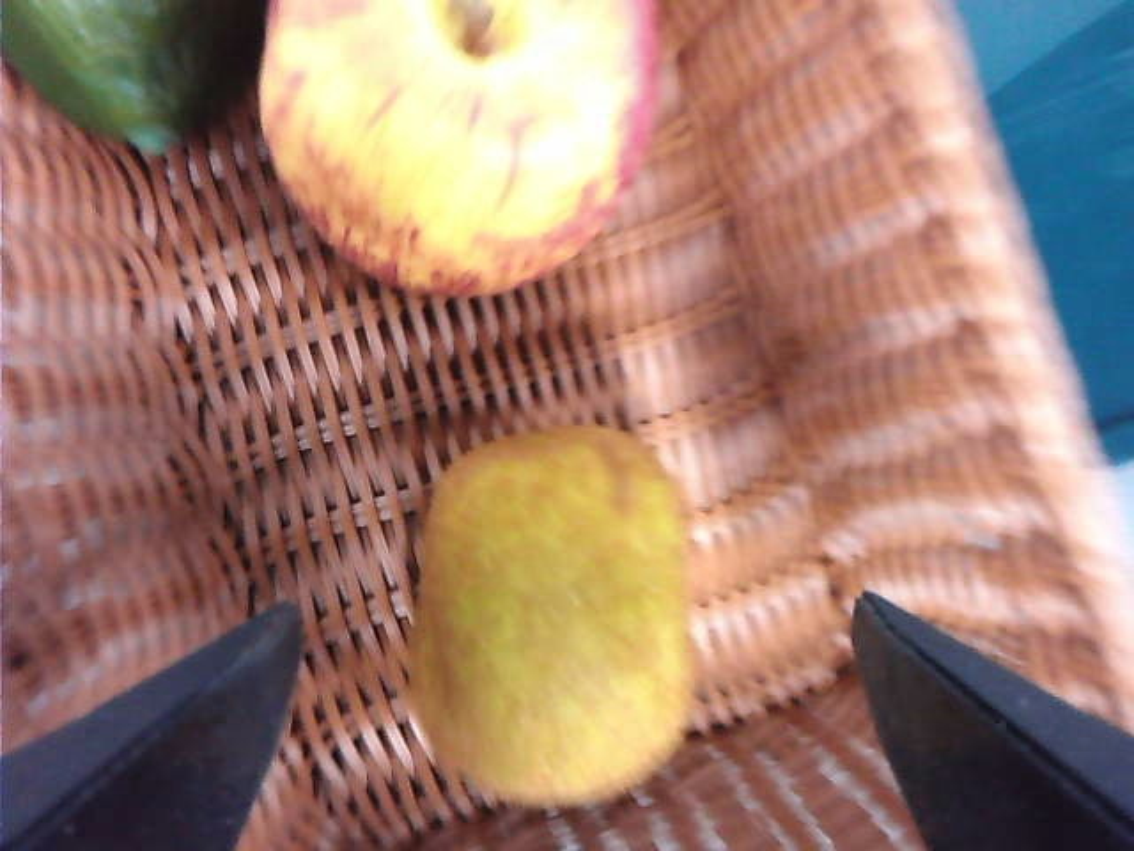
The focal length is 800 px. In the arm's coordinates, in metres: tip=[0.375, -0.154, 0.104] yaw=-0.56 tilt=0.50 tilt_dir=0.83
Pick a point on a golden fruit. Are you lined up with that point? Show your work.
Golden fruit: pixel (551, 612)
Spot straight below the gripper: (578, 611)
Offset right in the image ~ -0.005 m
Offset up in the image ~ 0.000 m
Image right, in the arm's axes = (cos(yaw), sin(yaw)) = (cos(-0.56), sin(-0.56)) = (0.847, -0.531)
Image up, in the arm's axes = (-sin(yaw), cos(yaw)) = (0.531, 0.847)
Move = offset right * image right + offset up * image up = -0.005 * (0.847, -0.531) + 0.000 * (0.531, 0.847) = (-0.004, 0.003) m
Target = tip + move = (0.375, -0.154) + (-0.004, 0.003) = (0.371, -0.151) m
Length of the move = sqrt((-0.004)**2 + 0.003**2) = 0.005 m
Lined up (within 0.02 m)? 0.005 < 0.02, so yes
